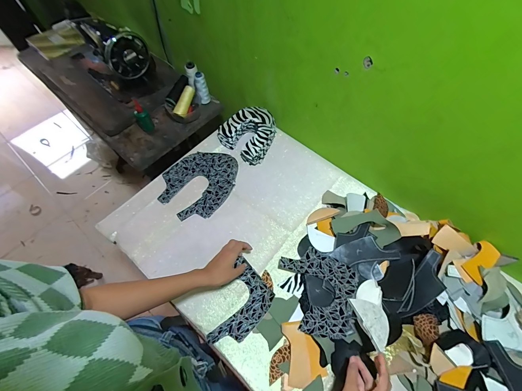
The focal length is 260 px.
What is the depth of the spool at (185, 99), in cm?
88.4
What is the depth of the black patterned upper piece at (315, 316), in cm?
61.0
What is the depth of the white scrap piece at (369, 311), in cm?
54.7
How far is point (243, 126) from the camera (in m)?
0.81
